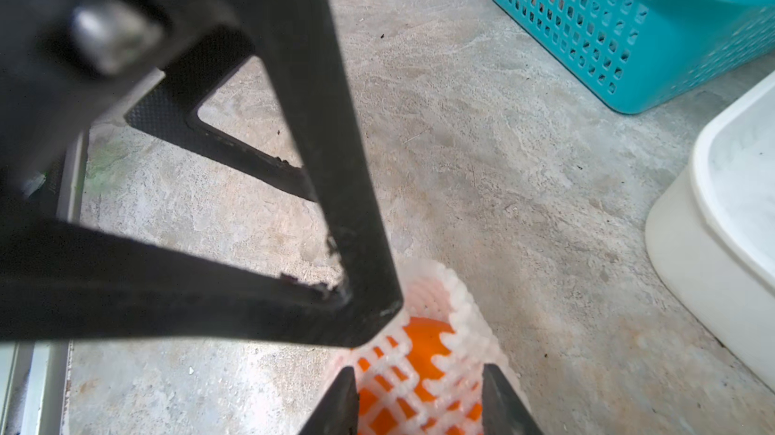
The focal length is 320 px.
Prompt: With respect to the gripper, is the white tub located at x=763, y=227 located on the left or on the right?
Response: right

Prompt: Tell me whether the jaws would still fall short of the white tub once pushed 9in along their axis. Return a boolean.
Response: False

